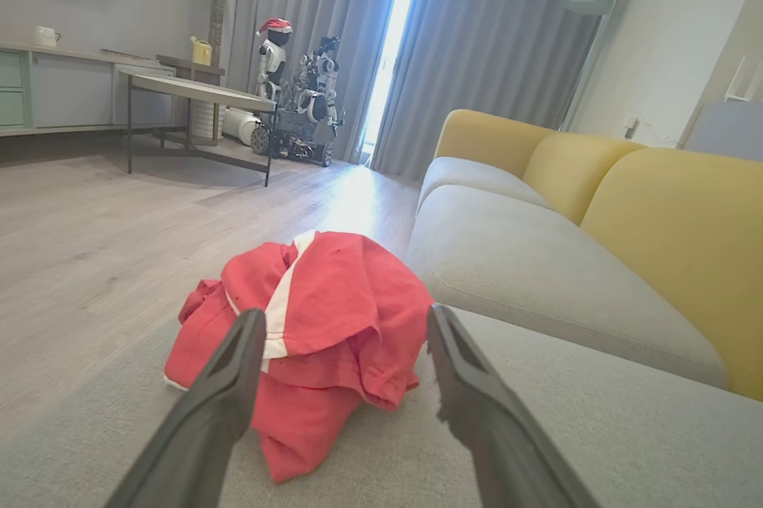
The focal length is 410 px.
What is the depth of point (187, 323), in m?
0.30
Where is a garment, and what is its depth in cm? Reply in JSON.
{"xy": [310, 333], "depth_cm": 26.7}
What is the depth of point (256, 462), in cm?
25.8
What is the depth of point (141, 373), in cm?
32.4
